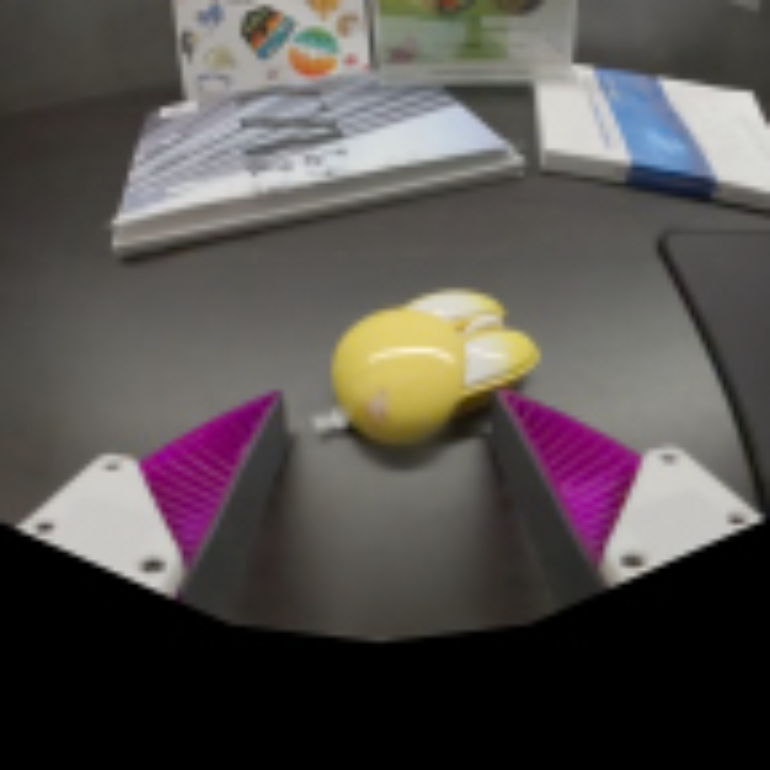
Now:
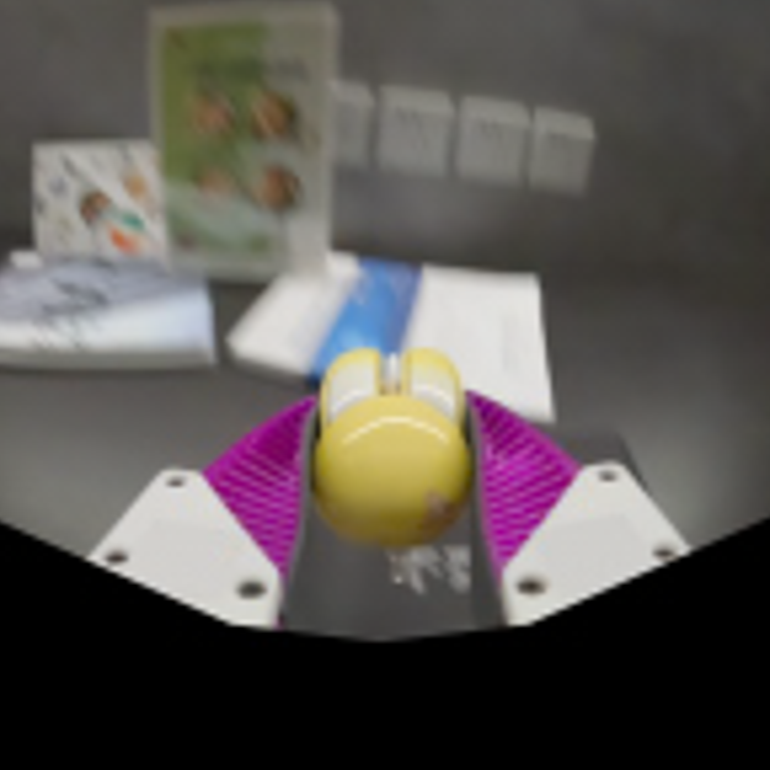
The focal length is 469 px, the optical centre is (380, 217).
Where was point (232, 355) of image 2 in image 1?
[539, 156]
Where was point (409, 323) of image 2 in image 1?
[681, 123]
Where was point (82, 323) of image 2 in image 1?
[316, 153]
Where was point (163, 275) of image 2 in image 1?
[387, 93]
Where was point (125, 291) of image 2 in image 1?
[353, 114]
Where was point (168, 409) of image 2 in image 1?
[505, 232]
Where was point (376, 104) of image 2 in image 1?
out of view
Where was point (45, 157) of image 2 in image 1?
out of view
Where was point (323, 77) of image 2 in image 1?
out of view
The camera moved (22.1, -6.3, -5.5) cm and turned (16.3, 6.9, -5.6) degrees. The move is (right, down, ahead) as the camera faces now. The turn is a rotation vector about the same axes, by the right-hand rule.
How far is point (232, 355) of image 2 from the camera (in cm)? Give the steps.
Match in image 1: (539, 156)
Lens distortion: too large to triangulate
Depth ~ 41.8 cm
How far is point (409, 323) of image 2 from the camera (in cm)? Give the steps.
Match in image 1: (681, 123)
Lens distortion: too large to triangulate
Depth ~ 48.5 cm
